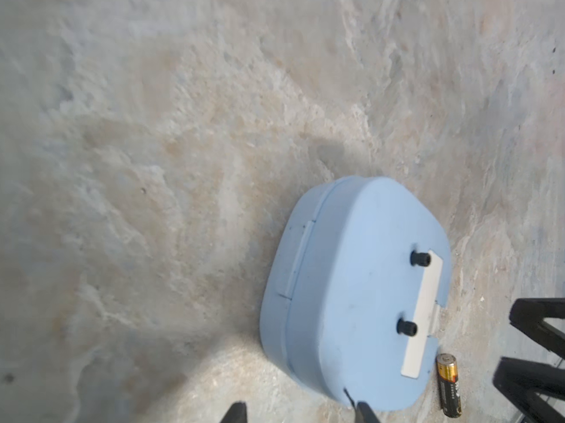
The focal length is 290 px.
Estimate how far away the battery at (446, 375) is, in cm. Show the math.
True span ≈ 5.1 cm
Edge pixels: (444, 353), (451, 417)
Apparent span = √((451 − 444)² + (417 − 353)²) = 64 px
Distance = focal length × true span ÷ apparent span = 290 × 5.1 ÷ 64 = 23.1 cm
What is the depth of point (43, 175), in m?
0.081
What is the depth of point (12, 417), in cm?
7.9
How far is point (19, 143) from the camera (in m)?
0.078
